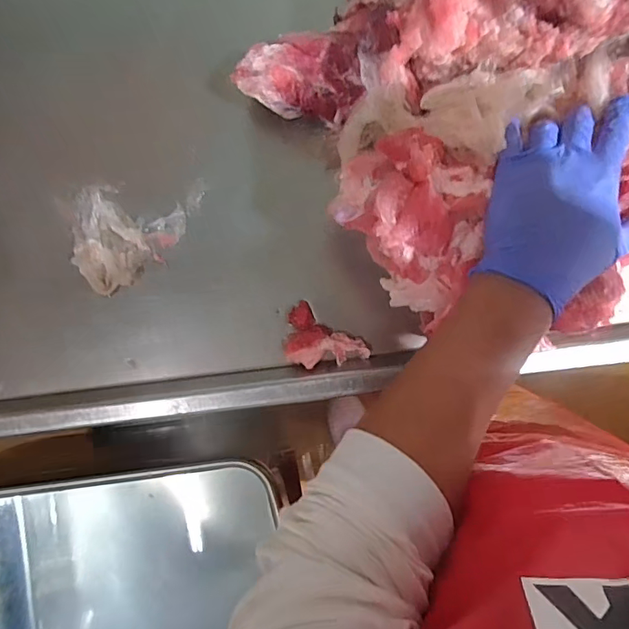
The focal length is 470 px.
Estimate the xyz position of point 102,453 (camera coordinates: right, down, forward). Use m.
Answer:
(-0.450, 0.296, 0.995)

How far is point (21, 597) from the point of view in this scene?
3.314 ft

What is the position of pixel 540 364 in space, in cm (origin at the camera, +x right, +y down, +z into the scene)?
(21.6, 4.8, 44.9)

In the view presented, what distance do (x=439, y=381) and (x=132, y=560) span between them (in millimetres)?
1128

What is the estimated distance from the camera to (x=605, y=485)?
240 millimetres

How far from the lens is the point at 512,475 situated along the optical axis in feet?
0.954

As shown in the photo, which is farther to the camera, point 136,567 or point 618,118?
point 136,567

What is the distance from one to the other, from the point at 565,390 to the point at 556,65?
1.424 m

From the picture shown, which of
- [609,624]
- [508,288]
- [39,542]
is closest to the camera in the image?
[609,624]

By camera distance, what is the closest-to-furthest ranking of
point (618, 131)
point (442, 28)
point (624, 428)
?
point (618, 131) < point (442, 28) < point (624, 428)

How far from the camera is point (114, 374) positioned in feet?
1.773

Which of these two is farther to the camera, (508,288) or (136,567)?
(136,567)

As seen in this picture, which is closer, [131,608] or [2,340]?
[2,340]

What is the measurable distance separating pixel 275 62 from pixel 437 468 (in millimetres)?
430

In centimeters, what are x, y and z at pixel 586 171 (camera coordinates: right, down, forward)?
(19.9, -10.4, 34.3)

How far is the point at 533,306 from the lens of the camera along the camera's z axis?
31.8cm

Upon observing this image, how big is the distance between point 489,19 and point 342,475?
0.383 metres

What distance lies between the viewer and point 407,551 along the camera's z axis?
0.264 metres

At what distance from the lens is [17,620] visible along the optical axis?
1.003 metres

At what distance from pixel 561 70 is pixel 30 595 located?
4.368 ft

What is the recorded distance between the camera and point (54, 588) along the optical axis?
109.8 centimetres

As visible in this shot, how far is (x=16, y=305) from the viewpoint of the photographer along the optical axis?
984 millimetres

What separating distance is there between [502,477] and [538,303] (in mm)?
117
